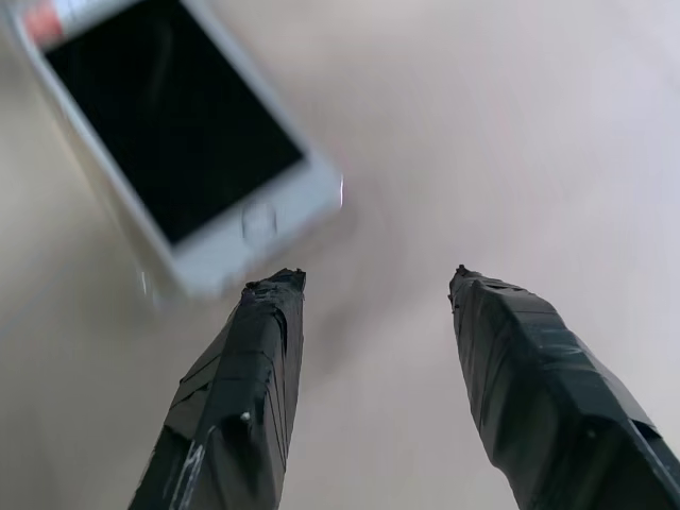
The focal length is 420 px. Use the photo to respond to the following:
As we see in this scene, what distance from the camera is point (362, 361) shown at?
0.12 meters

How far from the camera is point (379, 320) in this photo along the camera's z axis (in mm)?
125

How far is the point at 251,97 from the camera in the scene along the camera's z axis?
0.14 m

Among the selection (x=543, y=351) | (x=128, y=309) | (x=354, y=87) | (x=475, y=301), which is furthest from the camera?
(x=354, y=87)

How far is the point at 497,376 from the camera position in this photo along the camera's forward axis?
0.236 ft

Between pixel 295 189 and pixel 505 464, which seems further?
pixel 295 189

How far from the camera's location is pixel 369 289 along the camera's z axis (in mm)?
130

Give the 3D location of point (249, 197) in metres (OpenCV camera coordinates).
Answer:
(-0.026, -0.017, 0.128)

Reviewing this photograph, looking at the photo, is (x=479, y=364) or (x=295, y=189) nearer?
(x=479, y=364)

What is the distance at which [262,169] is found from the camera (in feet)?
0.43

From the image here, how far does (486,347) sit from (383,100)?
0.354 feet

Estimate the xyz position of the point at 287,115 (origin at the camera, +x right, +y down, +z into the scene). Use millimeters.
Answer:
(-16, -46, 140)

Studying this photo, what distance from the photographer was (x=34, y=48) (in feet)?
0.45

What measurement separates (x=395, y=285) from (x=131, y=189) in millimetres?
86

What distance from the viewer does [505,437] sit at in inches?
2.78

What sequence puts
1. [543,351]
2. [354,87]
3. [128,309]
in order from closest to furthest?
[543,351], [128,309], [354,87]

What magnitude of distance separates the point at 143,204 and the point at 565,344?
0.12m

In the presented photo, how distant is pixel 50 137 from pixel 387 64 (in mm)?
121

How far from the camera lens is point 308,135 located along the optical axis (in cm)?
14.2

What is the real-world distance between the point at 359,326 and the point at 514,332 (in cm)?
6.1

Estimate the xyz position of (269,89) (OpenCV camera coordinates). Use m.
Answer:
(-0.023, -0.056, 0.144)

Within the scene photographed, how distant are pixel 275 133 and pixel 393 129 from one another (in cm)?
4.4
